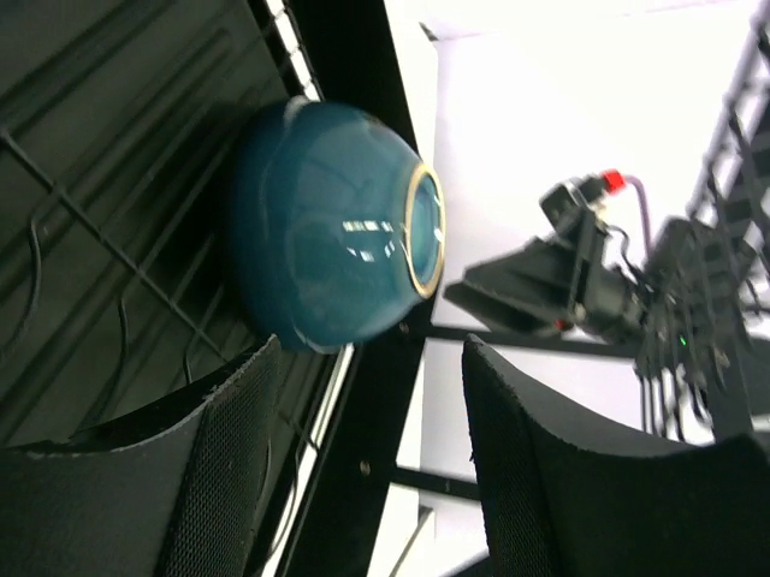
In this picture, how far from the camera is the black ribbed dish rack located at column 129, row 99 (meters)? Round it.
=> 0.18 meters.
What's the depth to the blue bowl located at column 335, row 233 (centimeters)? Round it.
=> 18 centimeters.
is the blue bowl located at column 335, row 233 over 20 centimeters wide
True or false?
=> False.
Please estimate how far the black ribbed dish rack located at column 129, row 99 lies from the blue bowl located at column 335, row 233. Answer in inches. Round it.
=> 4 inches.
